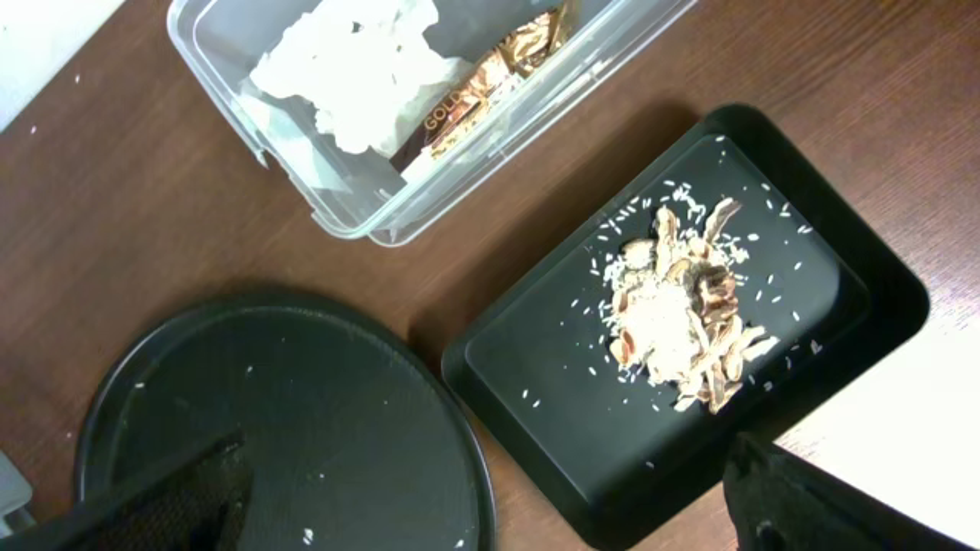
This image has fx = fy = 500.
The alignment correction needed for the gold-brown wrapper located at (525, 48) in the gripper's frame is 0.025m to the right and 0.071m up.
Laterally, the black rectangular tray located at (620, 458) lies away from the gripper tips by 0.099m to the right.
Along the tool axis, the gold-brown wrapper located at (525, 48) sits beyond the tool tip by 0.299m.
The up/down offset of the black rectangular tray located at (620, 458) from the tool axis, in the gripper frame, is 0.207m down.
